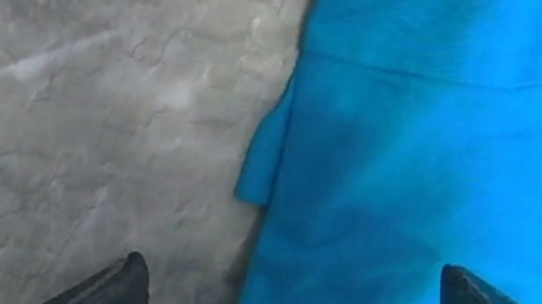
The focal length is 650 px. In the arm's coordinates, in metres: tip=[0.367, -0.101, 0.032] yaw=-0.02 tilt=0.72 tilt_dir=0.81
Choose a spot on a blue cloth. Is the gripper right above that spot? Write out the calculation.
Blue cloth: at (506, 105)
Going straight down, the gripper lands at: (283, 269)
Gap right in the picture: about 0.057 m
Gap up in the picture: about 0.035 m
Picture right, in the arm's axes = (cos(yaw), sin(yaw)) = (cos(-0.02), sin(-0.02)) = (1.000, -0.020)
Picture up, in the arm's axes = (-sin(yaw), cos(yaw)) = (0.020, 1.000)
Move = gap right * picture right + gap up * picture up = 0.057 * (1.000, -0.020) + 0.035 * (0.020, 1.000) = (0.058, 0.034) m
New position = tip + move = (0.367, -0.101) + (0.058, 0.034) = (0.425, -0.067) m
Distance to move = sqrt(0.058^2 + 0.034^2) = 0.067 m
Lined up (within 0.02 m)? 0.067 >= 0.02, so no
